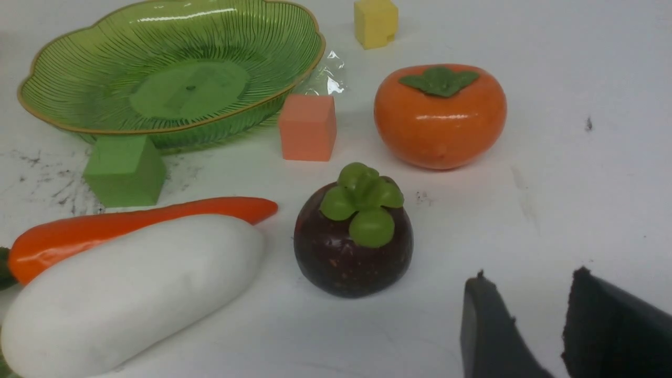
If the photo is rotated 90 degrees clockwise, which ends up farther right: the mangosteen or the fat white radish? the mangosteen
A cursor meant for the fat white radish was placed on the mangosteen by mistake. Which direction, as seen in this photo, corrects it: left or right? left
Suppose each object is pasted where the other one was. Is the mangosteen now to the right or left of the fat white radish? left
